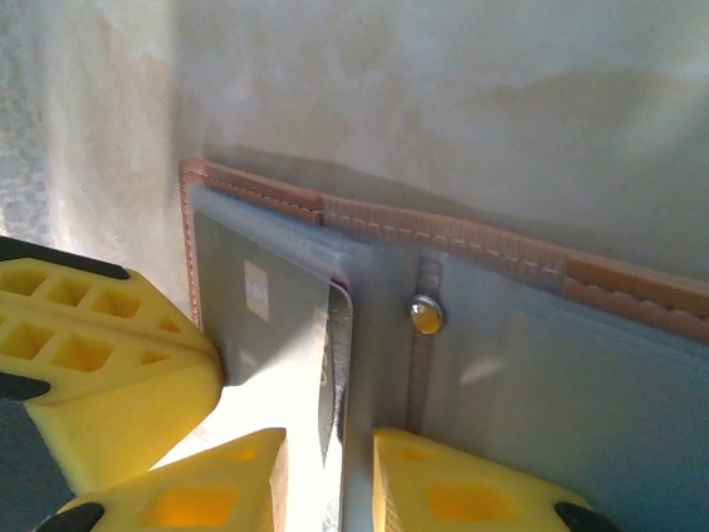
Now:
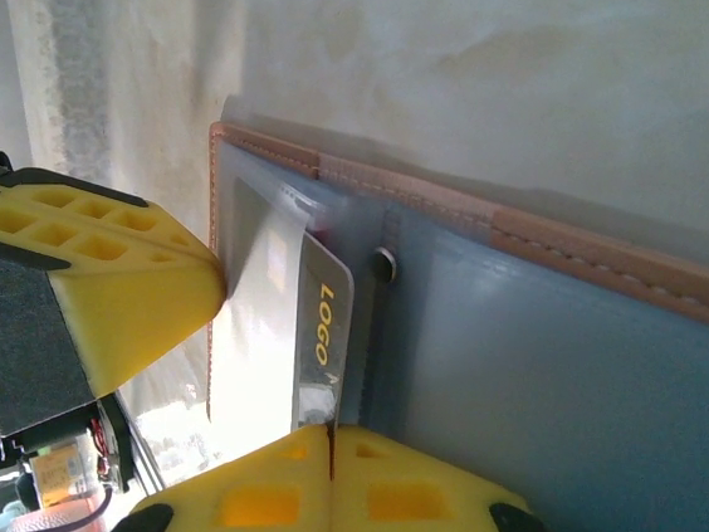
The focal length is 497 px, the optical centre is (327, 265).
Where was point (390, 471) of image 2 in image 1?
on the gripper
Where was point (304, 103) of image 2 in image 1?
[311, 118]
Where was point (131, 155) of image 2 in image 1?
[78, 148]
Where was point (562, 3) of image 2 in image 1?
[662, 46]
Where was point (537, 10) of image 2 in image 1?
[628, 51]
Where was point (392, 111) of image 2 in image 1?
[429, 140]
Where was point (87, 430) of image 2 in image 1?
hidden
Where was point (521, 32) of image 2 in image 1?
[604, 72]
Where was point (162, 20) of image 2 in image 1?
[118, 2]
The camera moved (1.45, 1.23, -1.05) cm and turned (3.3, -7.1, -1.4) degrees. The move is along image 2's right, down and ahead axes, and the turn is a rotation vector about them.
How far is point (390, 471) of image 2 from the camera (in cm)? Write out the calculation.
Same point in image 1: it moves with the camera, so can't triangulate
Estimated depth ~ 7.3 cm
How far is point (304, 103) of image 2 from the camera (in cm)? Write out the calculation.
Same point in image 1: (311, 118)
Lens distortion: small
Without the rotation = (311, 118) rotated by (-3.3, 7.1, 1.4) degrees = (376, 149)
Shift in x = 376 - 304 = 72 px
Pixels from centre = 376 - 327 = 49 px
Depth = (focal length * move right - pixels from centre * move ahead) / shift = (497 * 1.45 - 49 * (-1.05)) / 72 = (720.65 - (-51.45)) / 72 = 772.1 / 72 = 10.7 cm
